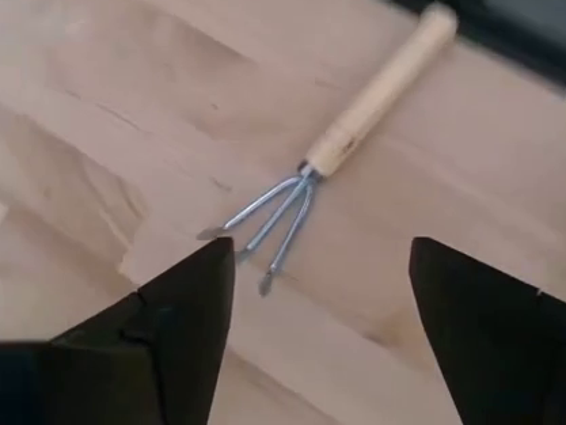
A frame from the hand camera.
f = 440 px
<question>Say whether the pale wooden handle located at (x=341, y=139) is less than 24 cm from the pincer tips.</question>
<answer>yes</answer>
